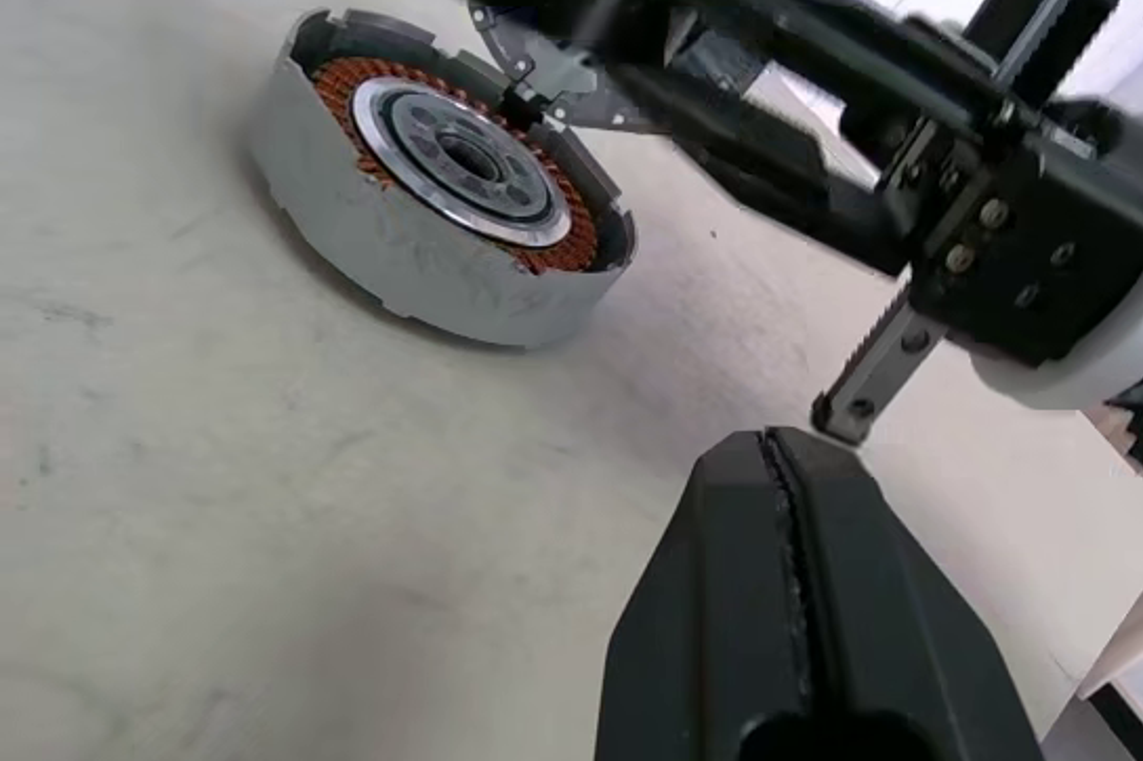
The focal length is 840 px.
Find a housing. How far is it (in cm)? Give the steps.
Pixel: (444, 188)
Edge pixels: (277, 58), (590, 309)
Size in pixels = √((590 - 277)² + (309 - 58)²) = 401 px
True size ≈ 8.2 cm
Distance = focal length · true size / size in pixels = 840 · 8.2 / 401 = 17.2 cm
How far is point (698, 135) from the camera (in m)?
0.15
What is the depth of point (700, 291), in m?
0.29
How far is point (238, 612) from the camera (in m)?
0.11
